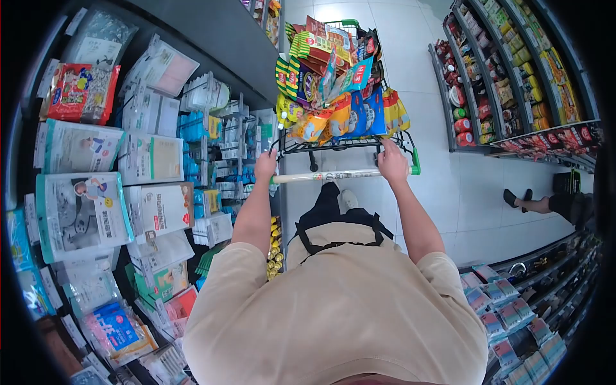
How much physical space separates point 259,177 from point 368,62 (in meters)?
0.558

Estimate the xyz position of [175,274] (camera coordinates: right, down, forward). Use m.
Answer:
(-0.581, 0.357, 0.658)

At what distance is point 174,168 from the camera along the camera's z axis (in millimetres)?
651

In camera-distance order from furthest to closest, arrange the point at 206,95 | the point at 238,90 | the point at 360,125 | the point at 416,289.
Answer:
1. the point at 238,90
2. the point at 206,95
3. the point at 360,125
4. the point at 416,289

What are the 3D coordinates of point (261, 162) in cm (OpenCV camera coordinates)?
(-16.0, -10.1, 64.3)

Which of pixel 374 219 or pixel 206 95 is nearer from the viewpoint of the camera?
pixel 374 219

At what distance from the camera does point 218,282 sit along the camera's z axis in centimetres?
24.3

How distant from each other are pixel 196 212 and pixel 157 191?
298 millimetres

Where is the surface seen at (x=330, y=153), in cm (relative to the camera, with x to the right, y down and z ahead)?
(16.4, -29.6, 150.1)

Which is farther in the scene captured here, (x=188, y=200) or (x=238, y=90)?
(x=238, y=90)

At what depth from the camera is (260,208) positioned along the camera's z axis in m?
0.482

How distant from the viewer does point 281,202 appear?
1506 mm

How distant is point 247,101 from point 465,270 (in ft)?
7.665

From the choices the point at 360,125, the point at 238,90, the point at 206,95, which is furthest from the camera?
the point at 238,90

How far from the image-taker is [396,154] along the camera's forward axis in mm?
548

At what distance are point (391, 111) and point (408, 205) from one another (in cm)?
36.6

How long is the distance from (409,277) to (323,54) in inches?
31.62

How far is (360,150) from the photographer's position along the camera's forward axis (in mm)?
1490

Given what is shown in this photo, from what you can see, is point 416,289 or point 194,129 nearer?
point 416,289

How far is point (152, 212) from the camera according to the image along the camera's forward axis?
52.8 cm

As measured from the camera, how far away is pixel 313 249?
514 millimetres

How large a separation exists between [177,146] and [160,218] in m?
0.306

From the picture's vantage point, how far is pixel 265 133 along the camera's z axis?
4.736 ft
